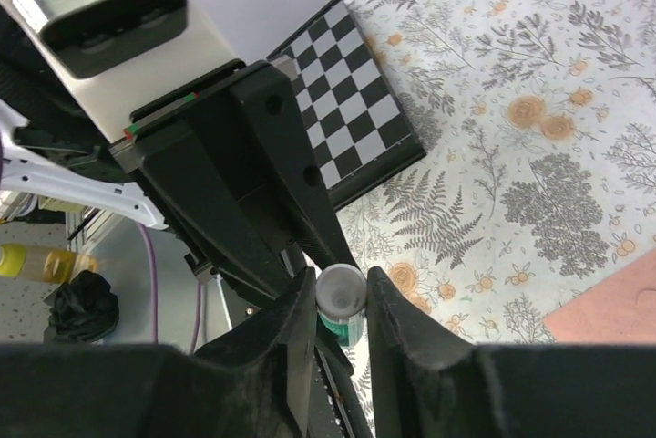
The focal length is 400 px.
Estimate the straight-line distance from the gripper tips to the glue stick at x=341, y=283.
0.6 centimeters.
